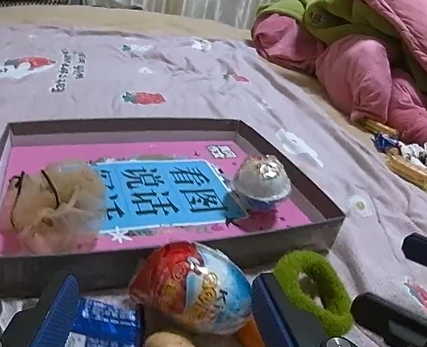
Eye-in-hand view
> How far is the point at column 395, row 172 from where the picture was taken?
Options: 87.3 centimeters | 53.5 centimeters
53.5 centimeters
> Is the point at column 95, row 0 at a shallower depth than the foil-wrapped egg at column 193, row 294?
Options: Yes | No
No
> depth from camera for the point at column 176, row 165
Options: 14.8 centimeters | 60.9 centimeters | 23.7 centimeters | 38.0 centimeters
38.0 centimeters
